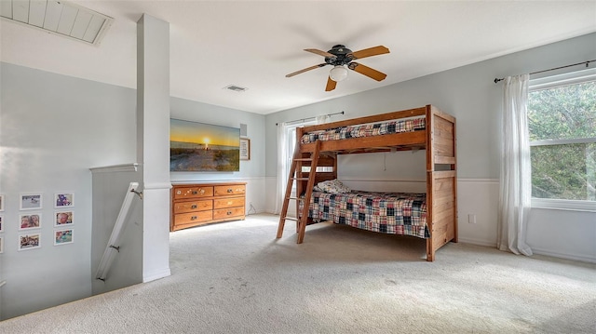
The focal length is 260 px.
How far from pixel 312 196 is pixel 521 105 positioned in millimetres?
2660

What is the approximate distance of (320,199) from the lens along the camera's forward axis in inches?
146

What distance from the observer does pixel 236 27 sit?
2.47 metres

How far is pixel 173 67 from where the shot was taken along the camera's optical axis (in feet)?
11.2

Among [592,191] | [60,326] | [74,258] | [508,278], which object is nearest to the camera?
[60,326]

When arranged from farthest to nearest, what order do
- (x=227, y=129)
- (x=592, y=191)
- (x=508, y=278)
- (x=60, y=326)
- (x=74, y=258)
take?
(x=227, y=129), (x=74, y=258), (x=592, y=191), (x=508, y=278), (x=60, y=326)

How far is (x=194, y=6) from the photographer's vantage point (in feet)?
7.06

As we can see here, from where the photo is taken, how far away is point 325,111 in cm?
499

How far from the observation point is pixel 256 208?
19.3ft

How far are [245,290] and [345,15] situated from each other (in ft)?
7.92

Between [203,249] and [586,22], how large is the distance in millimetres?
4462

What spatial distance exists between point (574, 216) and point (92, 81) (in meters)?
6.10

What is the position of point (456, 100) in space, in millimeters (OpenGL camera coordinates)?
(2079, 866, -3453)

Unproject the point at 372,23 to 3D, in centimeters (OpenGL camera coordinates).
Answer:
(68, 131, -241)

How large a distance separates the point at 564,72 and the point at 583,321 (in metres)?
2.46

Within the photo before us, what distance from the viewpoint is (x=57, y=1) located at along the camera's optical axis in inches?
80.6

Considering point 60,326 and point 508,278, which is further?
point 508,278

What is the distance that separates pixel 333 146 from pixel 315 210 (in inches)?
38.2

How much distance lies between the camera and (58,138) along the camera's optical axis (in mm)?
3441

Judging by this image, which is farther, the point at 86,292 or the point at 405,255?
the point at 86,292

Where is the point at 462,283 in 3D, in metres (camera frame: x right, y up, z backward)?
(1.33, -0.94, -2.13)

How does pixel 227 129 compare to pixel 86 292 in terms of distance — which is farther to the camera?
pixel 227 129

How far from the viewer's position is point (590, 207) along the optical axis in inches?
103
